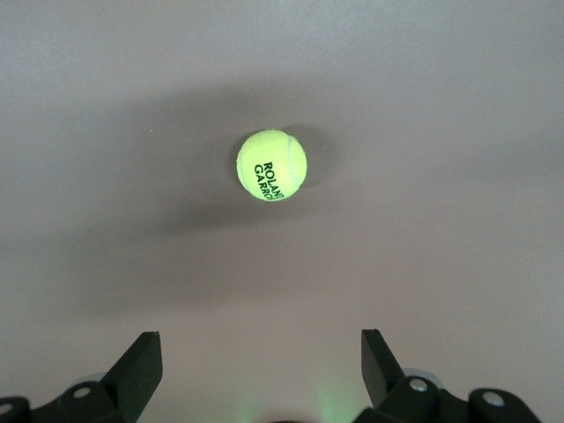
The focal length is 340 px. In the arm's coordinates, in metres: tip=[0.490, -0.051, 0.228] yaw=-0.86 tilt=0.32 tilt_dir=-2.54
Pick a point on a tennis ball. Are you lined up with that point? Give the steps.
Tennis ball: pixel (270, 159)
Spot straight below the gripper: (277, 195)
Error right in the picture: about -0.005 m
Error up in the picture: about 0.036 m
Picture right, in the arm's axes = (cos(yaw), sin(yaw)) = (cos(-0.86), sin(-0.86)) = (0.652, -0.758)
Picture up, in the arm's axes = (-sin(yaw), cos(yaw)) = (0.758, 0.652)
Move = error right * picture right + error up * picture up = -0.005 * (0.652, -0.758) + 0.036 * (0.758, 0.652) = (0.024, 0.027) m
Goal = tip + move = (0.490, -0.051) + (0.024, 0.027) = (0.514, -0.024) m
Distance to move = sqrt(0.024^2 + 0.027^2) = 0.036 m
Lined up (within 0.02 m)? 0.036 >= 0.02, so no
